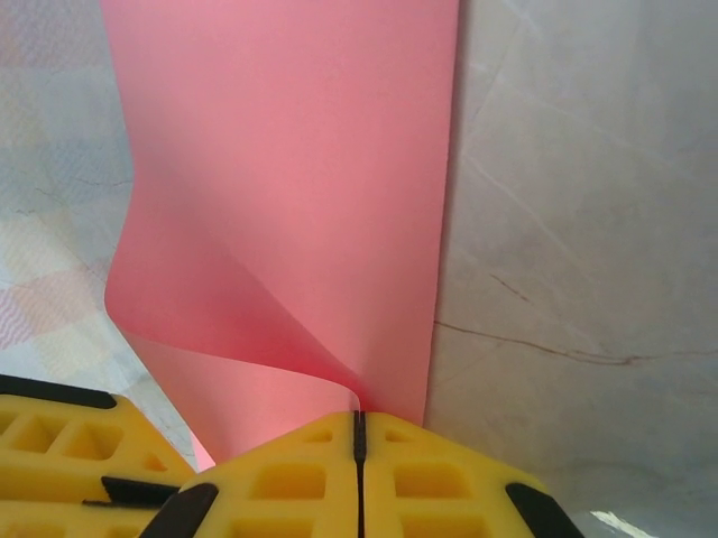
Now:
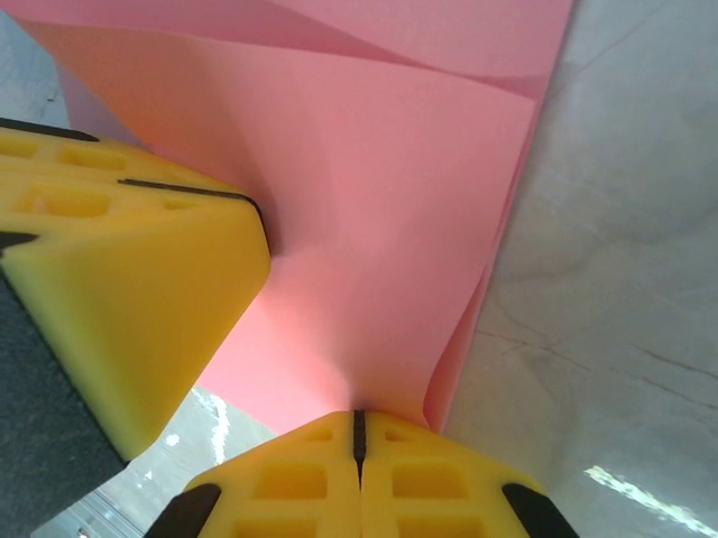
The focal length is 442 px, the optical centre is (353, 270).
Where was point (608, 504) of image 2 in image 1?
out of view
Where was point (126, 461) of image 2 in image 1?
moved
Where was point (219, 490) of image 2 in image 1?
on the gripper
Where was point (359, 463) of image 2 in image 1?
on the gripper
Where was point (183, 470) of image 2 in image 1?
out of view
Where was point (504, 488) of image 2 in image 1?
on the gripper
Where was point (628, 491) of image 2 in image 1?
out of view
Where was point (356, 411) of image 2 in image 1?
on the gripper
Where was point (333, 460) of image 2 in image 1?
on the gripper
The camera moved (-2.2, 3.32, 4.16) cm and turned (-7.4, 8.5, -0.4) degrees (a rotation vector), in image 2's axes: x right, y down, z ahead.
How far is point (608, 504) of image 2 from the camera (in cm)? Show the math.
Match in image 1: out of view, so can't triangulate
Estimated depth: about 7.2 cm
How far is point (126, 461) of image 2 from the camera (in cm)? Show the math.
Match in image 1: it moved, so can't triangulate
Estimated depth: about 6.3 cm
